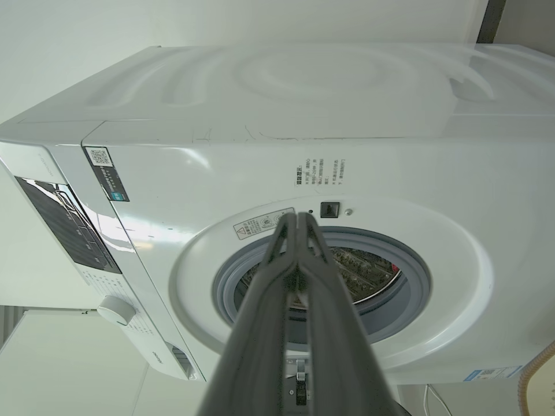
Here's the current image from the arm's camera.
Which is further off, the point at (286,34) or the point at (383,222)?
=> point at (286,34)
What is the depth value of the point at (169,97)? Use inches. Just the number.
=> 14.3
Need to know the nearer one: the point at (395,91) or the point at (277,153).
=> point at (277,153)
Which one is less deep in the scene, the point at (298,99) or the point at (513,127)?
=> point at (513,127)
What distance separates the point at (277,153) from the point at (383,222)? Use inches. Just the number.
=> 6.5
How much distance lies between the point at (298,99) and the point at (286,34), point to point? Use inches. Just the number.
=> 19.2
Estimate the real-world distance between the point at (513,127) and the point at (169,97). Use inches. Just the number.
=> 15.2
